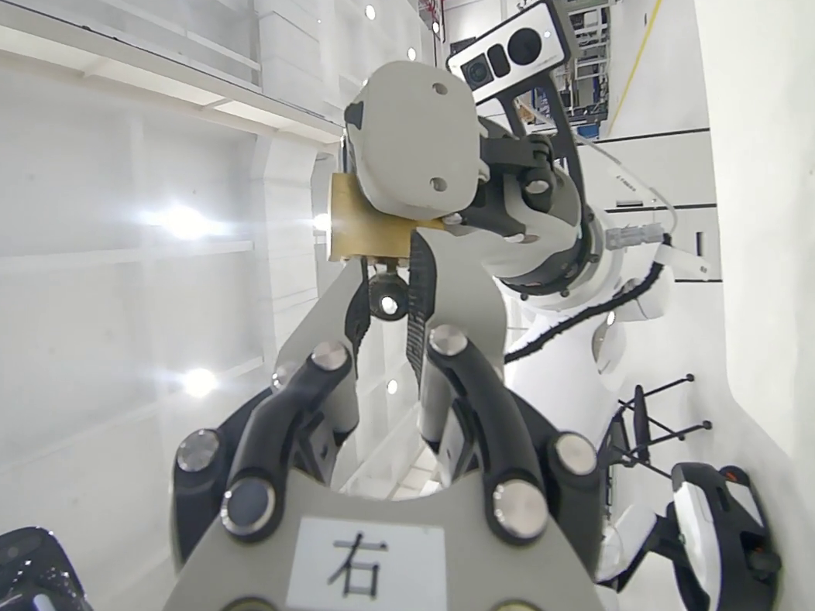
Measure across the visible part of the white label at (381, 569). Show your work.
True span ≈ 2.2 cm
Opposite edges: (294, 561), (445, 575)
Span in the image = √((445 − 294)² + (575 − 561)²) = 152 px
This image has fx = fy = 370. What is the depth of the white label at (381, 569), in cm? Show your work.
Distance from the camera = focal length × true span ÷ span in the image = 370 × 2.2 ÷ 152 = 5.4 cm
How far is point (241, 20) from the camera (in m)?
3.765
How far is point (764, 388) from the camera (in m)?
0.352
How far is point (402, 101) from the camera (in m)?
0.130
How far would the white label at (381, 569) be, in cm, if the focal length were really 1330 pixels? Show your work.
Distance from the camera = focal length × true span ÷ span in the image = 1330 × 2.2 ÷ 152 = 19.3 cm
